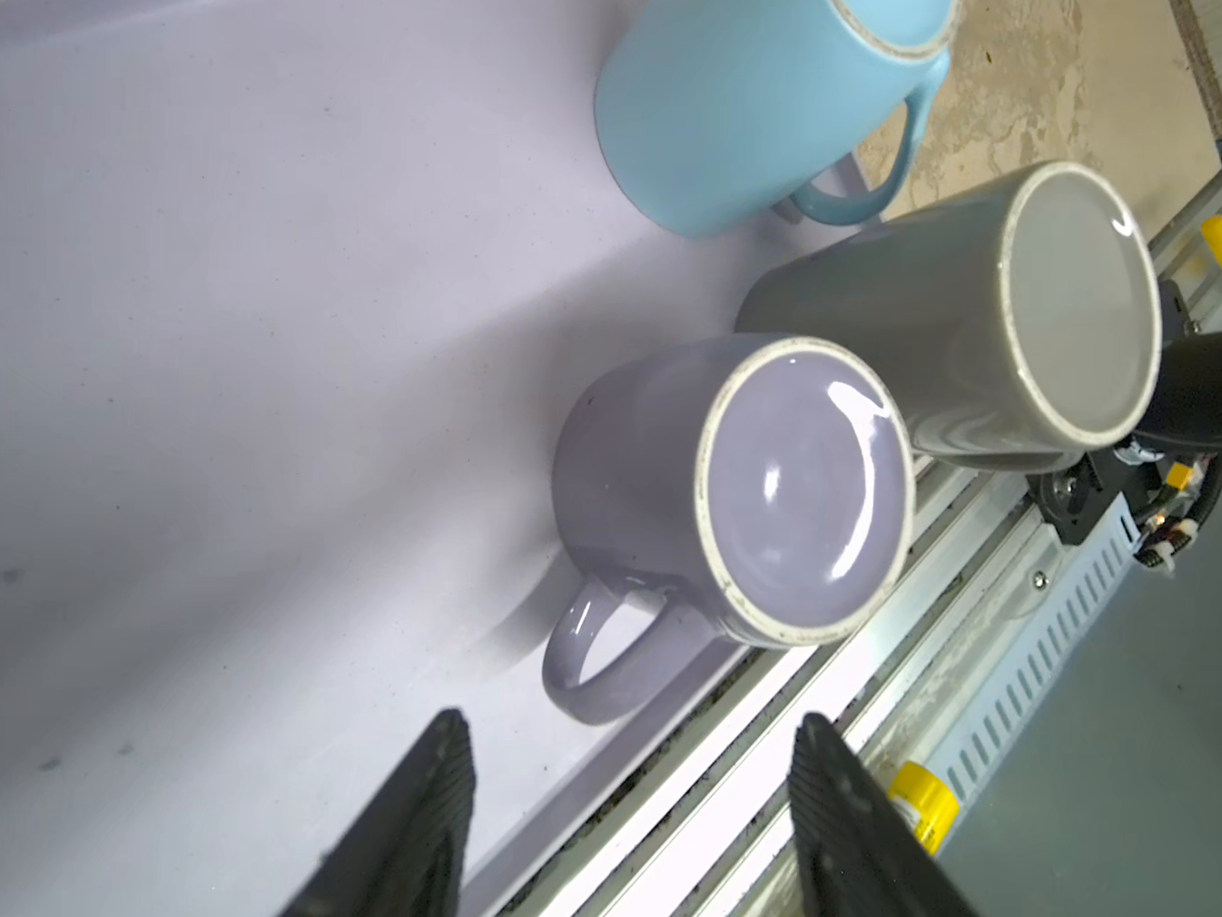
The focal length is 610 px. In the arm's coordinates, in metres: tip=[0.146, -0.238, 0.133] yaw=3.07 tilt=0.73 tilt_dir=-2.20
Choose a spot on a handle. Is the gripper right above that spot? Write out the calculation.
Handle: at (596, 700)
Where the gripper would land: (476, 614)
Offset right in the image: about 0.022 m
Offset up in the image: about -0.014 m
Image right, in the arm's axes = (cos(yaw), sin(yaw)) = (cos(3.07), sin(3.07)) = (-0.997, 0.072)
Image up, in the arm's axes = (-sin(yaw), cos(yaw)) = (-0.072, -0.997)
Move = offset right * image right + offset up * image up = 0.022 * (-0.997, 0.072) + (-0.014) * (-0.072, -0.997) = (-0.021, 0.016) m
New position = tip + move = (0.146, -0.238) + (-0.021, 0.016) = (0.125, -0.222) m
Distance to move = sqrt((-0.021)^2 + 0.016^2) = 0.026 m
Lined up (within 0.02 m)? 0.026 >= 0.02, so no
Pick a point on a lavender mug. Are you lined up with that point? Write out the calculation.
Lavender mug: at (730, 466)
Where the gripper would land: (476, 614)
Offset right in the image: about 0.044 m
Offset up in the image: about 0.043 m
Image right, in the arm's axes = (cos(yaw), sin(yaw)) = (cos(3.07), sin(3.07)) = (-0.997, 0.072)
Image up, in the arm's axes = (-sin(yaw), cos(yaw)) = (-0.072, -0.997)
Move = offset right * image right + offset up * image up = 0.044 * (-0.997, 0.072) + 0.043 * (-0.072, -0.997) = (-0.047, -0.040) m
New position = tip + move = (0.146, -0.238) + (-0.047, -0.040) = (0.099, -0.278) m
Distance to move = sqrt((-0.047)^2 + (-0.040)^2) = 0.062 m
Lined up (within 0.02 m)? 0.062 >= 0.02, so no
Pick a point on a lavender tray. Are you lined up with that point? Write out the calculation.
Lavender tray: at (233, 261)
Where the gripper would land: (476, 614)
Offset right in the image: about -0.073 m
Offset up in the image: about 0.100 m
Image right, in the arm's axes = (cos(yaw), sin(yaw)) = (cos(3.07), sin(3.07)) = (-0.997, 0.072)
Image up, in the arm's axes = (-sin(yaw), cos(yaw)) = (-0.072, -0.997)
Move = offset right * image right + offset up * image up = -0.073 * (-0.997, 0.072) + 0.100 * (-0.072, -0.997) = (0.066, -0.105) m
New position = tip + move = (0.146, -0.238) + (0.066, -0.105) = (0.212, -0.343) m
Distance to move = sqrt(0.066^2 + (-0.105)^2) = 0.124 m
Lined up (within 0.02 m)? 0.124 >= 0.02, so no
